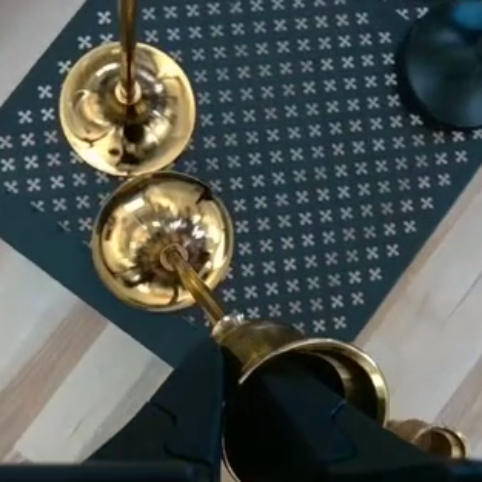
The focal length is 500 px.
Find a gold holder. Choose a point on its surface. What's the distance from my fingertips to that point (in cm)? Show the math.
Where the fingertips would meet: pixel (234, 367), depth ≈ 11.0 cm
Gold holder: pixel (128, 96), depth ≈ 22.4 cm
Ahead = object depth - fingertip depth = 22.4 - 11.0 = 11.4 cm
Right of the fingertips ≈ -3.7 cm
Down from the fingertips ≈ -10.2 cm
Straight-line distance = √(ahead² + right² + down²) = √(11.4² + (-3.7)² + (-10.2)²) = 15.7 cm
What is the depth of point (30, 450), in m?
0.387
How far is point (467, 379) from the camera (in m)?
0.423
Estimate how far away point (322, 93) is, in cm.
26.4
